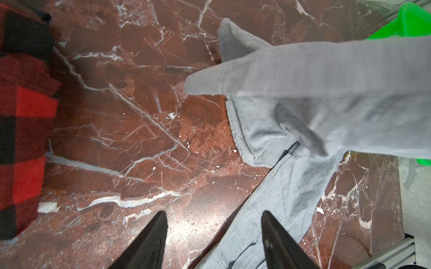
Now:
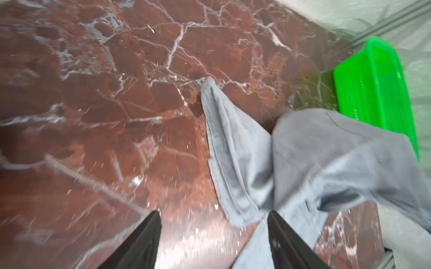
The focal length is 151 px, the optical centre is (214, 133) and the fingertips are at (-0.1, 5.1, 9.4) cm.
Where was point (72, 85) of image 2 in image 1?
[126, 32]
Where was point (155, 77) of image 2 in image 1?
[188, 33]
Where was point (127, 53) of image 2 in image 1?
[167, 10]
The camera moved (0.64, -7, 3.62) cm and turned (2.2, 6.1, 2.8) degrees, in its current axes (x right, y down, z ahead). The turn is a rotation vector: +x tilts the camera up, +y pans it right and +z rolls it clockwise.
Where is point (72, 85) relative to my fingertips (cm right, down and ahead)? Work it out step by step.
In image 1: (126, 32)
Lens distortion: small, but non-square pixels can throw off triangulation
Depth by eye ≈ 17.3 cm
Right of the camera ≈ -16.3 cm
Down from the camera ≈ -5.2 cm
From the fingertips = (right, down, depth) - fingertips = (-16.3, -5.2, 17.3) - (-0.1, 5.1, 9.4) = (-16.2, -10.3, 7.9) cm
Between the fingers? no
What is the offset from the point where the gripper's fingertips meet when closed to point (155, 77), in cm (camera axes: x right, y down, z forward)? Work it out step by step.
In image 1: (188, 33)
Lens distortion: small, but non-square pixels can throw off triangulation
Depth by eye ≈ 21.8 cm
Right of the camera ≈ -8.5 cm
Down from the camera ≈ -7.6 cm
From the fingertips = (right, down, depth) - fingertips = (-8.5, -7.6, 21.8) - (-0.1, 5.1, 9.4) = (-8.4, -12.7, 12.4) cm
Between the fingers? no
